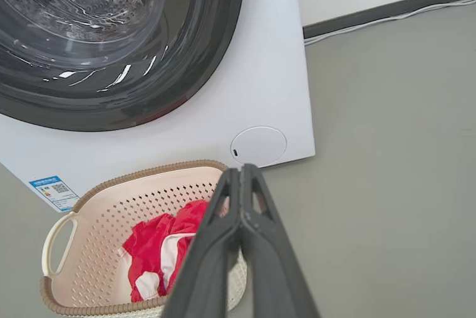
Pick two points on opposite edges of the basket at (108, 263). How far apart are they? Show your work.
Physical size ≈ 25.7 cm
Edge pixels: (85, 317), (151, 168)
Size in pixels = √((151 − 85)² + (317 − 168)²) = 163 px
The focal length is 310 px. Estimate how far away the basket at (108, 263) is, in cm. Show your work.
Distance from the camera = focal length × physical size ÷ size in pixels = 310 × 25.7 ÷ 163 = 48.9 cm
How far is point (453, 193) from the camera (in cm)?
53.1
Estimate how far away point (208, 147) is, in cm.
64.3
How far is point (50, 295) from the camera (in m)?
0.45
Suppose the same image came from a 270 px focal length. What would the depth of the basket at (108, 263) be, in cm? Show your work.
Distance from the camera = focal length × physical size ÷ size in pixels = 270 × 25.7 ÷ 163 = 42.6 cm
